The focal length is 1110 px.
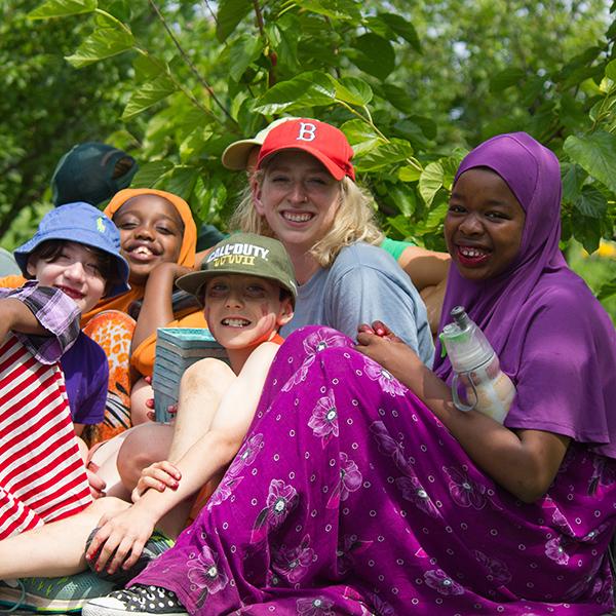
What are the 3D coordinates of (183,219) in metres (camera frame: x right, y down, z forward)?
(-0.53, -0.38, 4.75)

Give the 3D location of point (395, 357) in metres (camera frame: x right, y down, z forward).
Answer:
(0.22, 0.13, 2.80)

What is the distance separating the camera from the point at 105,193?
544 centimetres

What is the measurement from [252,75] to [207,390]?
7.49ft

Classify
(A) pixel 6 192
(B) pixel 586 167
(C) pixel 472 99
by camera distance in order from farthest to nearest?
(C) pixel 472 99 → (A) pixel 6 192 → (B) pixel 586 167

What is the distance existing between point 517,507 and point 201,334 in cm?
135

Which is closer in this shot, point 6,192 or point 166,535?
point 166,535

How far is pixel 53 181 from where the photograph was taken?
5.47m

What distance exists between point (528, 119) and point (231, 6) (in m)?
1.33

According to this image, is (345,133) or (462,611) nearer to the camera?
(462,611)

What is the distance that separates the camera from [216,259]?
334 centimetres

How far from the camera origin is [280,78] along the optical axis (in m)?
4.88

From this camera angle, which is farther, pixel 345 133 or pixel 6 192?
pixel 6 192

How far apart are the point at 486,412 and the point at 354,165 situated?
74.9 inches

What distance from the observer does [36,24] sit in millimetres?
8805

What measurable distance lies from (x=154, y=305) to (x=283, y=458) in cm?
176

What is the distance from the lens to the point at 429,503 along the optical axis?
2.70 meters

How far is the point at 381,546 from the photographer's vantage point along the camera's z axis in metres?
2.73

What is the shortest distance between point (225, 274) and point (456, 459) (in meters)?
1.02

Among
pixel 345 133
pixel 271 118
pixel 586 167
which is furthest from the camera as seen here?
pixel 271 118

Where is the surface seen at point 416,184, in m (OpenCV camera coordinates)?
(0.46, -0.53, 4.76)

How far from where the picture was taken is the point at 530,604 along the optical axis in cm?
274

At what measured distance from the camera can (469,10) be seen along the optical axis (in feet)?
41.1
